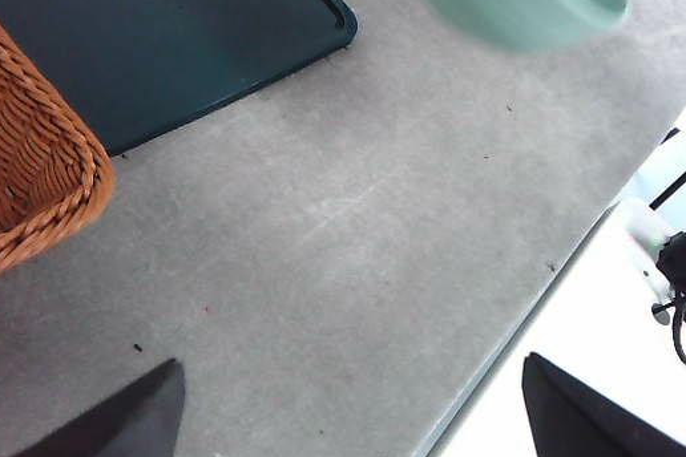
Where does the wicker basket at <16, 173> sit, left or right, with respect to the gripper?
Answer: From the hand's current position, the wicker basket at <16, 173> is to the left.
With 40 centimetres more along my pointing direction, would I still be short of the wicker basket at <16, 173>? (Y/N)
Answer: N
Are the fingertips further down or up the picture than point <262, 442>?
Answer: The fingertips are further up in the picture.
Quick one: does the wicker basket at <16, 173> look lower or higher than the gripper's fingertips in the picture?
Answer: The wicker basket at <16, 173> is higher in the picture.
